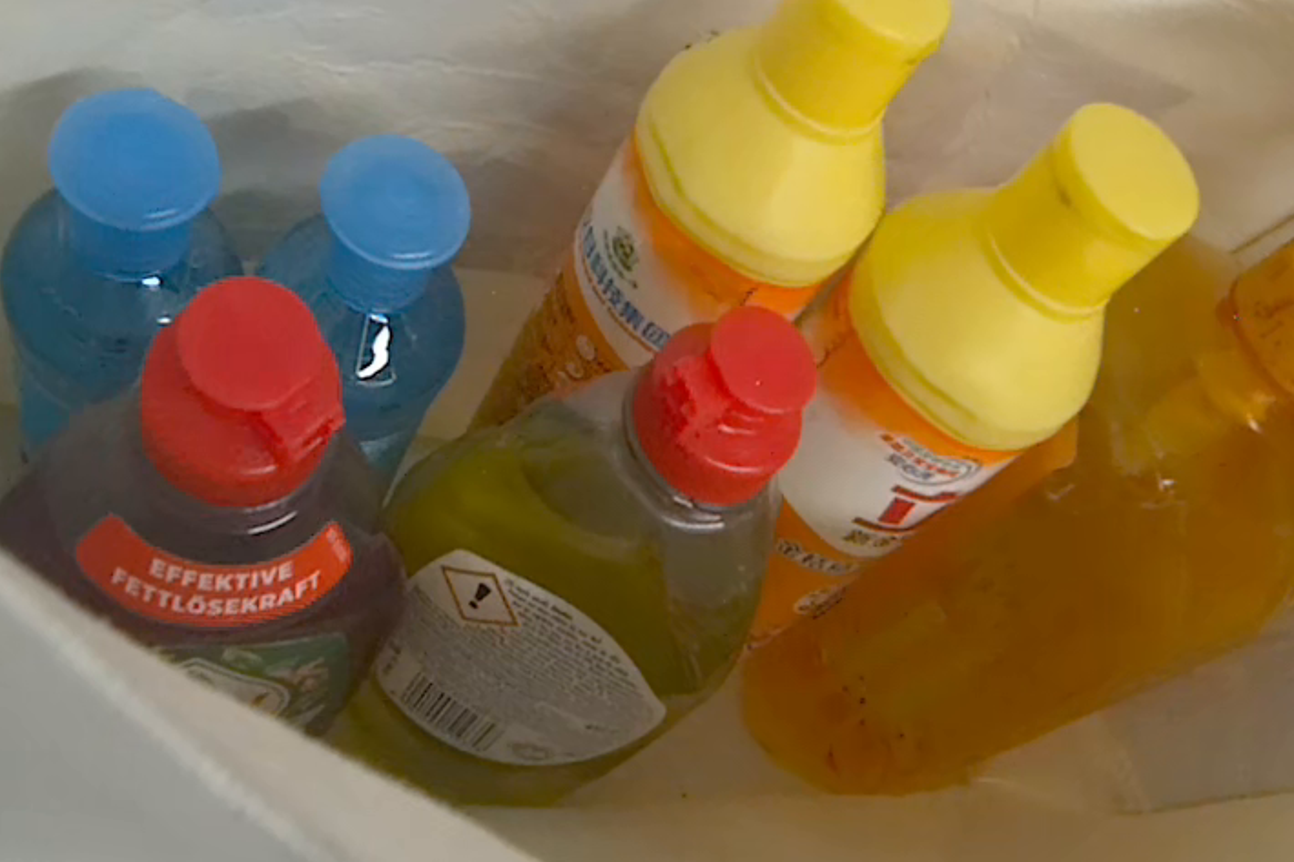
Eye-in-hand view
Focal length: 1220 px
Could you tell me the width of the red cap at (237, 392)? 3.0 cm wide.
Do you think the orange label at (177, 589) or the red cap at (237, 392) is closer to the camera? The red cap, I think.
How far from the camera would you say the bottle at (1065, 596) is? It's roughly 28.7 cm from the lens.
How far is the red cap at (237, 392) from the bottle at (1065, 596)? Around 20.2 cm, point to point.
